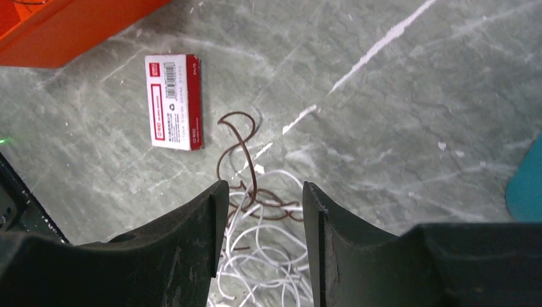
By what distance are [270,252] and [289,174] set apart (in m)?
0.071

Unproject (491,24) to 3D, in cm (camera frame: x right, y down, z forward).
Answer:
(11.3, -6.7, 14.5)

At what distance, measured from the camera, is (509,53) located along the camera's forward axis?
0.475 feet

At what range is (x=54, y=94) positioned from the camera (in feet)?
0.883

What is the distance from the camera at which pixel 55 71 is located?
0.262 meters

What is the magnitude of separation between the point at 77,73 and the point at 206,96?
0.455 feet

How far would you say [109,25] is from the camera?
0.691 feet

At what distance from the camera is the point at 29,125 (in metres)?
0.294

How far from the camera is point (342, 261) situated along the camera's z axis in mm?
61

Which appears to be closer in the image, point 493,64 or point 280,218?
point 493,64

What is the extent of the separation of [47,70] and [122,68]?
96 mm

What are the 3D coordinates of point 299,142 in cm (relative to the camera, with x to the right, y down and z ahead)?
(1.6, -0.7, 19.5)

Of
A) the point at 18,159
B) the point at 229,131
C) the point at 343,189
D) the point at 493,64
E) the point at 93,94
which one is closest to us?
the point at 493,64

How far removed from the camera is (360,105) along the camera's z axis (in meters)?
0.176

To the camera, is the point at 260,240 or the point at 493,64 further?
the point at 260,240

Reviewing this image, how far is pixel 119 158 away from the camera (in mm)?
259

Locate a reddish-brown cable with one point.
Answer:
[250, 161]

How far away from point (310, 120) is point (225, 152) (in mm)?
72
